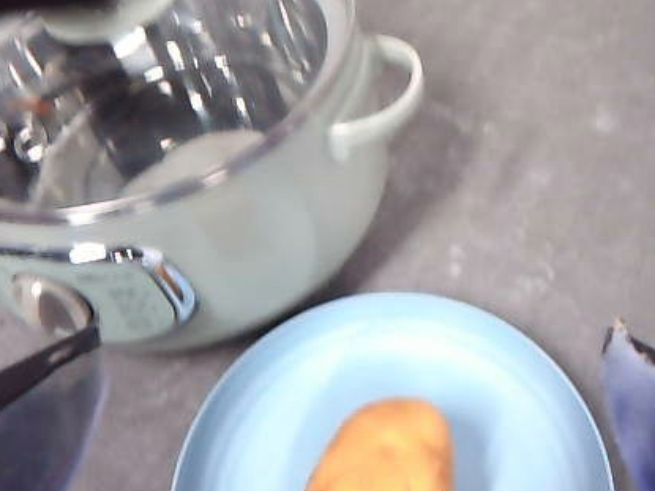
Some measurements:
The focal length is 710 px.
### Along the approach direction, how far must the gripper still advance to reach the plate at (516, 433)?
About 0.172 m.

### how much further forward from the fingertips to the potato at (376, 480)
About 0.116 m.

### Which side of the fingers is the potato at (376, 480) on, and how far over?
Right: 0.008 m.

### Please report the left/right offset of the plate at (516, 433) from the gripper.
Right: 0.079 m.

### In the camera on the hand, the potato at (376, 480) is how much up or down from the gripper center line?
Down: 0.136 m.

